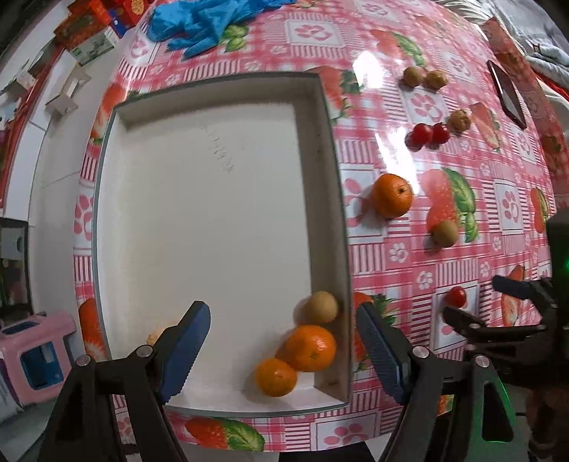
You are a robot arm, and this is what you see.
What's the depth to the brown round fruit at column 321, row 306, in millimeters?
The estimated depth of the brown round fruit at column 321, row 306 from the camera is 164mm.
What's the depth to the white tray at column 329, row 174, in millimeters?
The estimated depth of the white tray at column 329, row 174 from the camera is 183mm.
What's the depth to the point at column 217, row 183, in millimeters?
The estimated depth of the point at column 217, row 183 from the camera is 193mm.
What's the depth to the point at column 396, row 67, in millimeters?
The estimated depth of the point at column 396, row 67 from the camera is 221mm.
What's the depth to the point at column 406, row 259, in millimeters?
The estimated depth of the point at column 406, row 259 from the camera is 192mm.
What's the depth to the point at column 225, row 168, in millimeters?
The estimated depth of the point at column 225, row 168 from the camera is 194mm.
